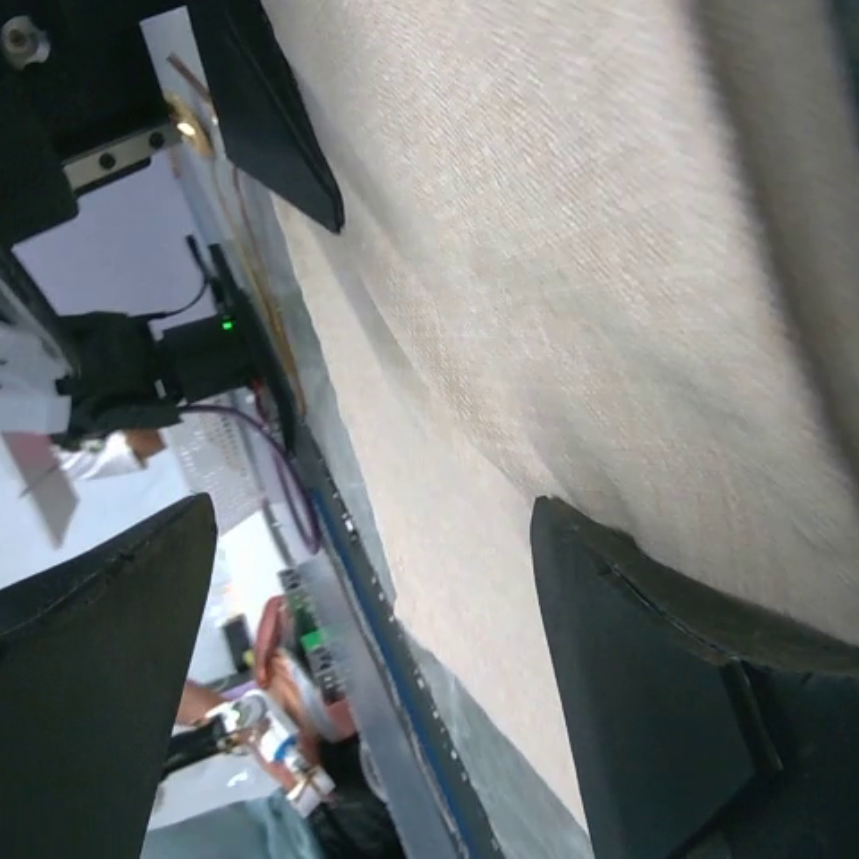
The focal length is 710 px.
Side of the cloth at (603, 290) with respect to the end effector: left or right?
right
